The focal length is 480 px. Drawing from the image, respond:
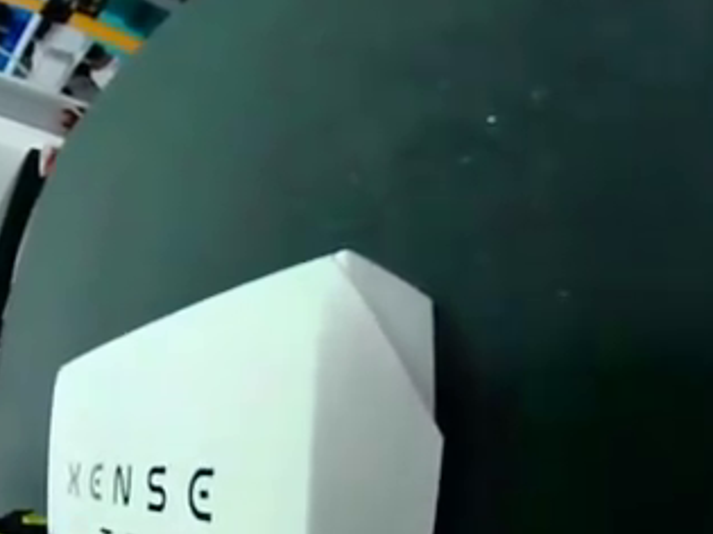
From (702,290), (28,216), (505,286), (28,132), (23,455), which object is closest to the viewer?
(702,290)

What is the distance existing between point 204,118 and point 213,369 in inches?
9.28

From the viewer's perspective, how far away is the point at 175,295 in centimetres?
24.3

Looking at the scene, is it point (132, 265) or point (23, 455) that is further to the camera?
point (23, 455)

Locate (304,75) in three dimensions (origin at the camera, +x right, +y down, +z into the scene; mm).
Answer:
(-24, -105, 242)

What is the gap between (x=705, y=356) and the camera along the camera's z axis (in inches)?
3.55

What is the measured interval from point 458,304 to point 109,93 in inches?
25.51

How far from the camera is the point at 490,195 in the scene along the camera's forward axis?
0.477 feet

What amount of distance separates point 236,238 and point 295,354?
5.03 inches

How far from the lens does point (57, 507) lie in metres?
0.176

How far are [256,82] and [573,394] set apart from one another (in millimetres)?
250

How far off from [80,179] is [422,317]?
1.746ft

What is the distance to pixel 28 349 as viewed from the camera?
448 millimetres

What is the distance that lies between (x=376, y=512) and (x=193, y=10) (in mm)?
549

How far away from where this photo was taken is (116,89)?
0.570 metres

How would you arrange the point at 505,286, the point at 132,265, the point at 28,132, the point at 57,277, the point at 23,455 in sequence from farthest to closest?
the point at 28,132
the point at 57,277
the point at 23,455
the point at 132,265
the point at 505,286

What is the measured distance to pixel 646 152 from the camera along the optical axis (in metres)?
0.118

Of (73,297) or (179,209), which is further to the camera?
(73,297)

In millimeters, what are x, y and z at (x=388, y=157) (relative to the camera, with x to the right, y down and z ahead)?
(13, -43, 180)

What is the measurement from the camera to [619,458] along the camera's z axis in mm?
94

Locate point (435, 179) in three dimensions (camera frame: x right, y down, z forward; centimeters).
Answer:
(2.7, -3.1, 16.1)

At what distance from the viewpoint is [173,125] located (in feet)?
1.124

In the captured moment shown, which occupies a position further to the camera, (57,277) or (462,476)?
(57,277)
